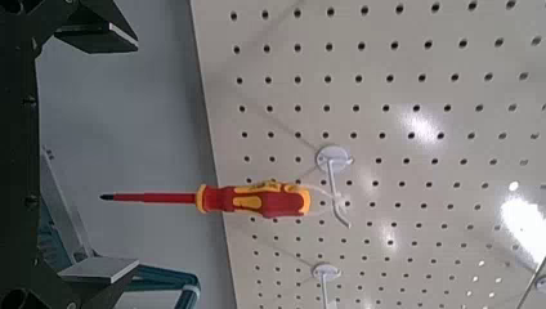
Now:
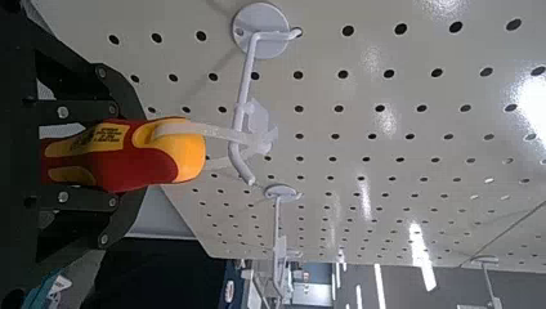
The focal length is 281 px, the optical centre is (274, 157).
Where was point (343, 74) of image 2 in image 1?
[375, 183]
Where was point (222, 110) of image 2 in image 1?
hidden
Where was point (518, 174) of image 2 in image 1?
[499, 258]
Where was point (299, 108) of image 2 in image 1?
[347, 203]
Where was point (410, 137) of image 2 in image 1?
[419, 225]
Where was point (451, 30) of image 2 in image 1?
[432, 163]
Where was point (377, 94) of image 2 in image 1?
[396, 196]
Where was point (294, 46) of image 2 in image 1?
[349, 167]
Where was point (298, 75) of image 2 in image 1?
[349, 182]
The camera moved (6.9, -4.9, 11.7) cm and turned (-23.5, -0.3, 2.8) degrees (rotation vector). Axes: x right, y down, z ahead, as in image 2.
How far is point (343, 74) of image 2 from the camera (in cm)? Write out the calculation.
In image 1: (375, 183)
Lens distortion: small
Without the rotation = (375, 183) rotated by (23.5, 0.3, -2.8) degrees = (380, 59)
Parallax in x = 380 - 343 = 37 px
Pixels from centre = 380 - 274 = 106 px
Depth = (focal length × move right - pixels from centre × move ahead) / parallax = (281 × 6.9 - 106 × 11.7) / 37 = (1938.9 - 1240.2) / 37 = 698.7 / 37 = 18.9 cm
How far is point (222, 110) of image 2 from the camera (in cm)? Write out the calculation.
In image 1: hidden, so can't triangulate
Estimated depth ≈ 21.4 cm
